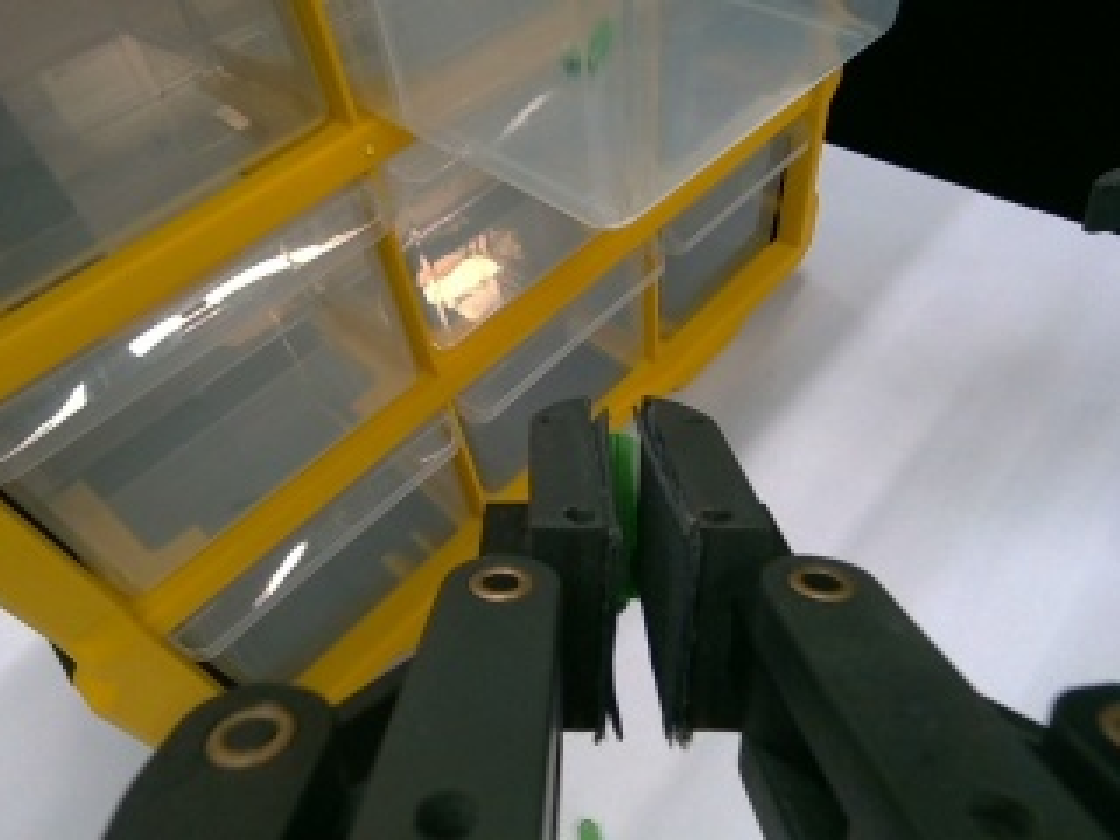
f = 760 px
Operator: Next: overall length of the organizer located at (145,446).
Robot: 11.0 centimeters.
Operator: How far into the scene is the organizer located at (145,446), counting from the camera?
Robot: Looks like 19.9 centimeters.
